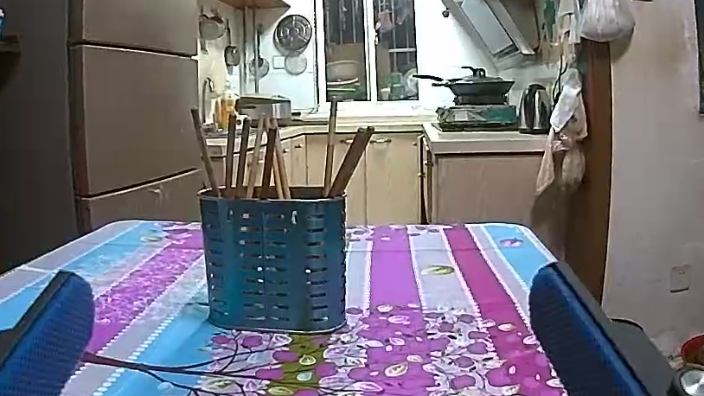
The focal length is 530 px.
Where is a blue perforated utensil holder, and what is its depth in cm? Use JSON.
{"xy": [273, 255], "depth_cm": 50.8}
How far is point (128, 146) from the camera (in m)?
1.27
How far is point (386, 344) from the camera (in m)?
0.47
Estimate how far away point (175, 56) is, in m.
1.49
